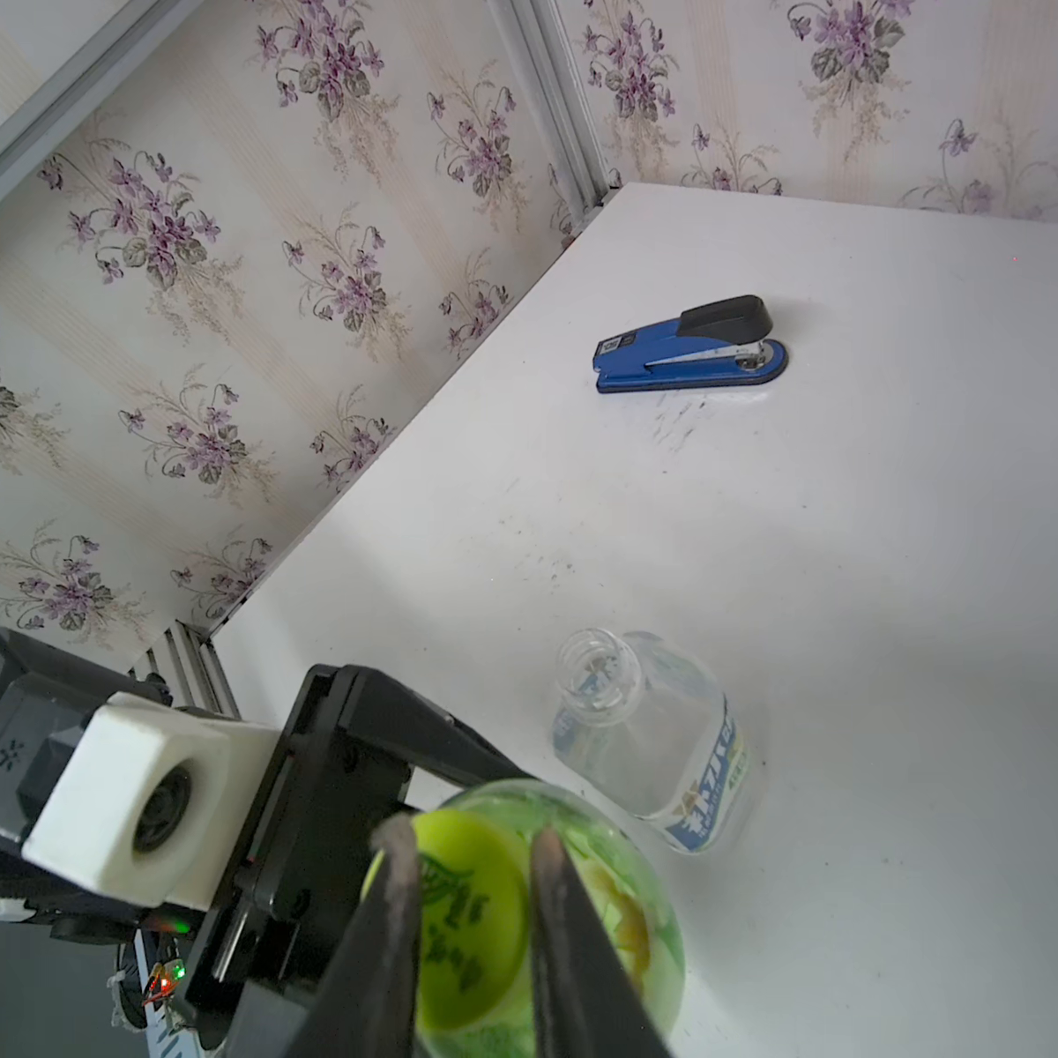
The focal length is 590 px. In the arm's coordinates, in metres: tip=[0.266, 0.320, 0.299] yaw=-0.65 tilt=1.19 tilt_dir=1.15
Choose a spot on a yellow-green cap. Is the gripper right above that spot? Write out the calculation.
Yellow-green cap: at (468, 923)
Spot straight below the gripper: (476, 867)
Gap right in the image ≈ -0.002 m
Gap up in the image ≈ -0.007 m
Image right, in the arm's axes = (cos(yaw), sin(yaw)) = (cos(-0.65), sin(-0.65)) = (0.796, -0.605)
Image up, in the arm's axes = (-sin(yaw), cos(yaw)) = (0.605, 0.796)
Move = gap right · image right + gap up · image up = -0.002 · (0.796, -0.605) + (-0.007) · (0.605, 0.796) = (-0.006, -0.004) m
New position = tip + move = (0.266, 0.320) + (-0.006, -0.004) = (0.260, 0.316) m
Length of the move = √((-0.006)² + (-0.004)²) = 0.007 m
Lined up (within 0.02 m)? 0.007 < 0.02, so yes
